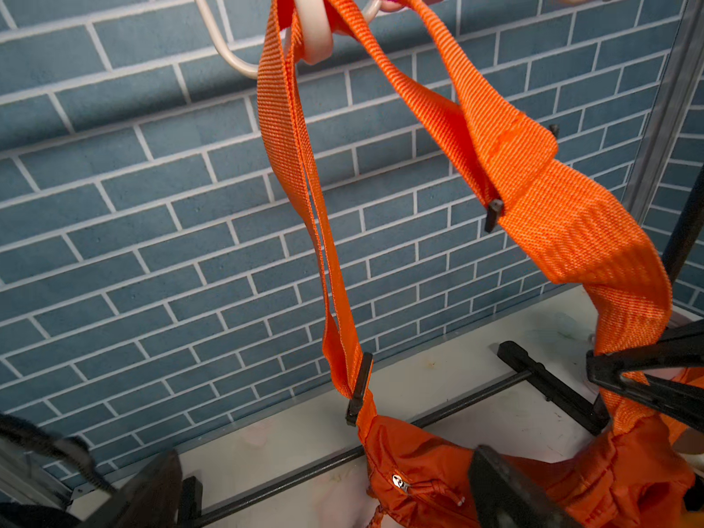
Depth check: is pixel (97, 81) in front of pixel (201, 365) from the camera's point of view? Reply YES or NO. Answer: YES
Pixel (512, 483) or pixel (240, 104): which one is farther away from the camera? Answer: pixel (240, 104)
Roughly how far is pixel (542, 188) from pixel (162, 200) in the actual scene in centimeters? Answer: around 38.3 cm
